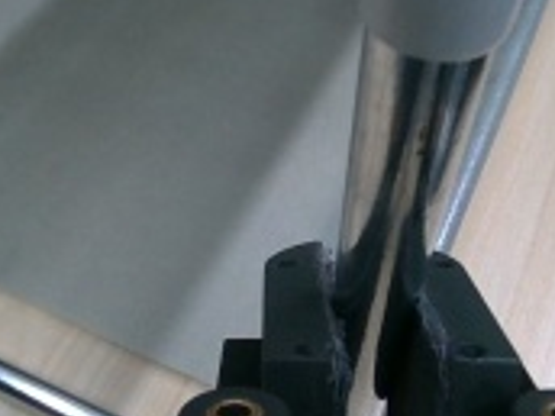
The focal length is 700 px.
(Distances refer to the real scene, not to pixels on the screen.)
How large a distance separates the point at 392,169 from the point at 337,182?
18.3 centimetres

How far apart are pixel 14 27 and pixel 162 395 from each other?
0.181 metres

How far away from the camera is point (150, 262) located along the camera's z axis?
0.238 metres

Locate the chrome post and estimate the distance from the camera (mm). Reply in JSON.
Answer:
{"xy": [395, 143], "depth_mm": 73}

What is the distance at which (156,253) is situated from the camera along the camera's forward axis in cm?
24.0

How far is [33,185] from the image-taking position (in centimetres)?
25.7

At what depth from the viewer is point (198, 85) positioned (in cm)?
28.6

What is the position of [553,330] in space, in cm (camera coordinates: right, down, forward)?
(9.0, 4.0, 22.3)

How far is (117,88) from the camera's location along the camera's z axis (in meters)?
0.285

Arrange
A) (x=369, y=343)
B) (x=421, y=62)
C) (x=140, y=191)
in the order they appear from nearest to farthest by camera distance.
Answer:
(x=421, y=62) → (x=369, y=343) → (x=140, y=191)

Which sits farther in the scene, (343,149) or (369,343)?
(343,149)

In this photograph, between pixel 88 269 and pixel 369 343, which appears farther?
pixel 88 269

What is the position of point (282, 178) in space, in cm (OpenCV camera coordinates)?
(0.2, -1.0, 25.8)

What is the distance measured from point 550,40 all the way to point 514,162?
7.2cm

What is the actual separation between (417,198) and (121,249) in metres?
0.178

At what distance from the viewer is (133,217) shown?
24.9 centimetres

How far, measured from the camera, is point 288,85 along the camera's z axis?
286 mm

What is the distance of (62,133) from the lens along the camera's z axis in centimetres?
27.1
